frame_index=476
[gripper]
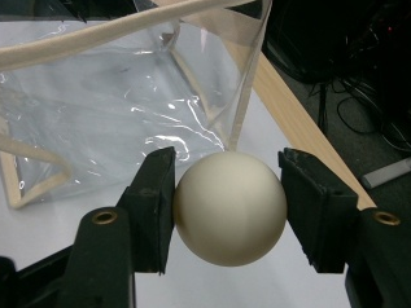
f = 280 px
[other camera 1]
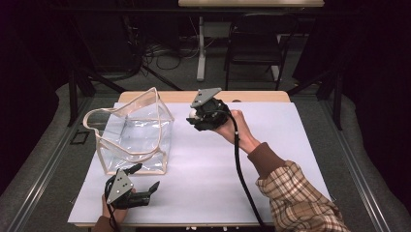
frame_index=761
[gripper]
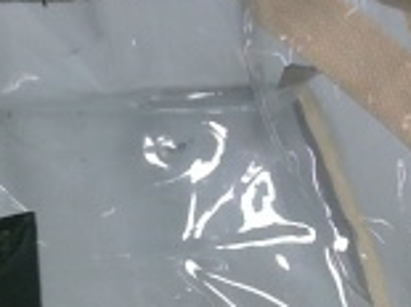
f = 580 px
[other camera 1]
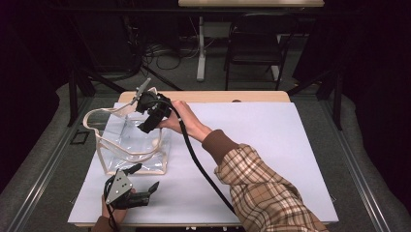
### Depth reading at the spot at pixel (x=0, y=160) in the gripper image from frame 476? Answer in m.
It's 0.277 m away.

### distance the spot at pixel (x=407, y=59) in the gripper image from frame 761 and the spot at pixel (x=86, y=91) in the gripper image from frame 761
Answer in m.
I'd say 0.184 m.

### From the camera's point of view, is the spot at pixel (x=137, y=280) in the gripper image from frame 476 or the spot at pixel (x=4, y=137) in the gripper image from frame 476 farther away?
The spot at pixel (x=137, y=280) in the gripper image from frame 476 lies farther out.

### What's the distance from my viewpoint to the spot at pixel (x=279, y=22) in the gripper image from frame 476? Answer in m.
Estimated at 1.513 m.

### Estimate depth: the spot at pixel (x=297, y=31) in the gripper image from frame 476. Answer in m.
Roughly 1.494 m.

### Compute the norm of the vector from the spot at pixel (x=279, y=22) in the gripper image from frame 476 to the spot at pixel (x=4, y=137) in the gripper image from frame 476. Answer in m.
About 1.603 m.

